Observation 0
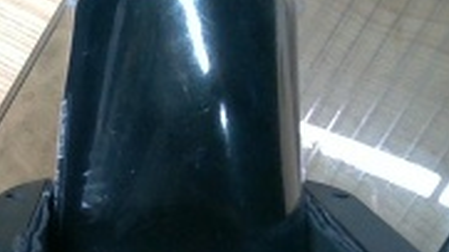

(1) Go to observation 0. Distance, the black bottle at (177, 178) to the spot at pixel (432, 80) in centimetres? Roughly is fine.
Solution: 17 cm.
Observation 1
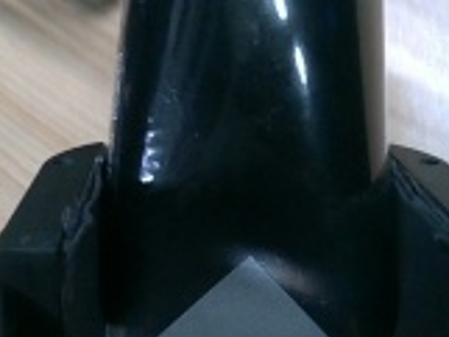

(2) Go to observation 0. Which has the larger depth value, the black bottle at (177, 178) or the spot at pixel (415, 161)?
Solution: The spot at pixel (415, 161).
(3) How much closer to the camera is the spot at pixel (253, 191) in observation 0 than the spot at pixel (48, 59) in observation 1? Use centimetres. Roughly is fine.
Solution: 13 cm.
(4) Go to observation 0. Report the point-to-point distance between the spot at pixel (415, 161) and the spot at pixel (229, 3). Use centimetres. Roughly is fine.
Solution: 15 cm.
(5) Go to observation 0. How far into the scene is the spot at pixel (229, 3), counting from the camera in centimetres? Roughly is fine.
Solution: 9 cm.
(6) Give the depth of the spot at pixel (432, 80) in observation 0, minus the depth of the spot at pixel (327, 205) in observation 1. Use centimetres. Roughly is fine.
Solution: 14 cm.
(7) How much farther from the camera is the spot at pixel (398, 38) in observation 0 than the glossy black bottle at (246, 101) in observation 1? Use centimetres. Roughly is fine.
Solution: 15 cm.
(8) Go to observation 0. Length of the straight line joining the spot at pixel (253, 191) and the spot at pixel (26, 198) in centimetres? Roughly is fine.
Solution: 4 cm.
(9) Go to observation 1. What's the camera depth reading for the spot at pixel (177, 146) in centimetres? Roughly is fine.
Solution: 9 cm.
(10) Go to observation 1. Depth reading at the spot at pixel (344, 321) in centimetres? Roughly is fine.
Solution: 8 cm.
